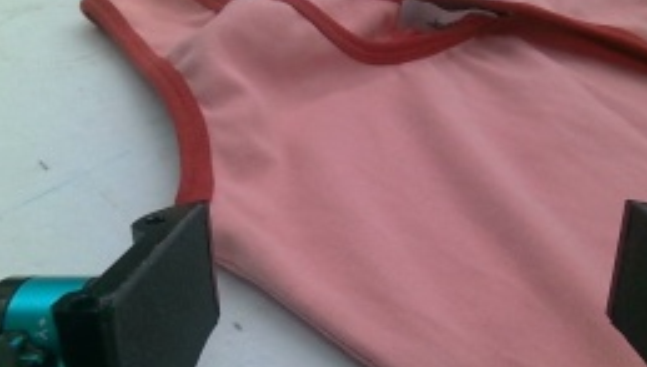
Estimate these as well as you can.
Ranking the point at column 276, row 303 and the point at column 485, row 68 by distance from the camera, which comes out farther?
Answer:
point at column 485, row 68
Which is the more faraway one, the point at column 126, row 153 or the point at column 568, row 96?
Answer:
point at column 568, row 96
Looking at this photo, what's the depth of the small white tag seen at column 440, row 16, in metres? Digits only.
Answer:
0.246
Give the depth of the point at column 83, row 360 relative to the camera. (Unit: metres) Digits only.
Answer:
0.065
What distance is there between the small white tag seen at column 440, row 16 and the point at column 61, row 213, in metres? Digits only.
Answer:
0.175
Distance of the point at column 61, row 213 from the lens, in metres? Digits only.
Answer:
0.163
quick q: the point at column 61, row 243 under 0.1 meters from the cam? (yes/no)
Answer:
No.
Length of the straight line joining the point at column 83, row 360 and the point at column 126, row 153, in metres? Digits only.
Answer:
0.130
